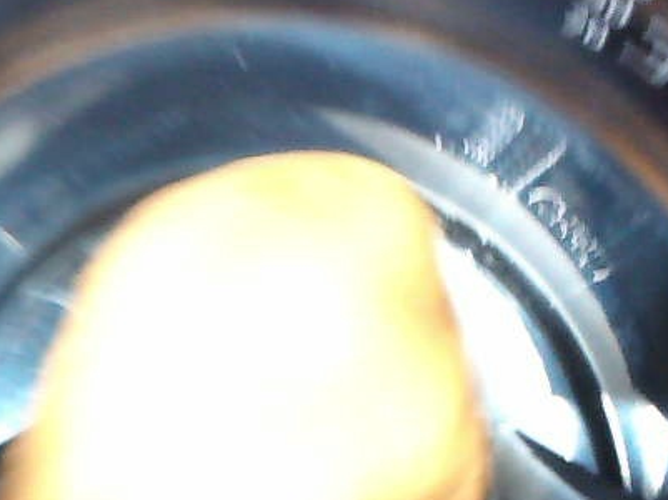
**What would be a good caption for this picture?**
A blurry close-up of a glowing, rounded shape against a shiny, dark curved surface.

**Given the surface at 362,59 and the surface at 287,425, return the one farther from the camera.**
Of the surface at 362,59 and the surface at 287,425, the camera is farther from the surface at 362,59.

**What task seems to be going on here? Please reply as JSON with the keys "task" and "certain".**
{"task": "unclear; possibly handling or inspecting a rounded object by a shiny curved surface", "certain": false}

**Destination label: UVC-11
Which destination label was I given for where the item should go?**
UVC-11

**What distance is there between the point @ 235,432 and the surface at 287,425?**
The point @ 235,432 and the surface at 287,425 sit about 0.2 inches from each other.

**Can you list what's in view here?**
A very bright, overexposed rounded yellowish-white object and a shiny dark curved surface with a rounded rim and some blurry pale markings.

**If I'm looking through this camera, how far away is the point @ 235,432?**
The z-distance from the camera to the point @ 235,432 is 3.2 inches.

